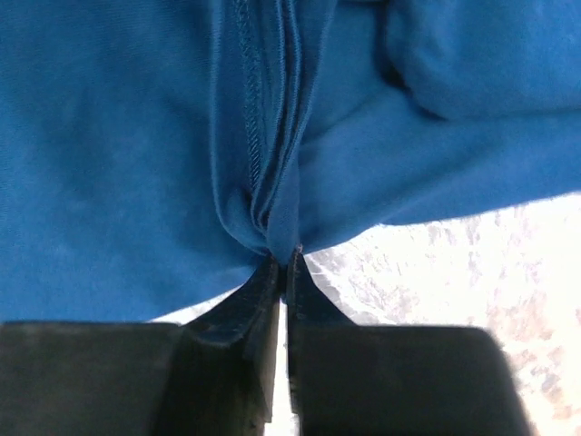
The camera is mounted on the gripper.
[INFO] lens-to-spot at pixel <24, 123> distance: 11.5 cm
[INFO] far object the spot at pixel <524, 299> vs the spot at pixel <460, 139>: the spot at pixel <524, 299>
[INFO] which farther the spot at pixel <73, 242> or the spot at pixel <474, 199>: the spot at pixel <474, 199>
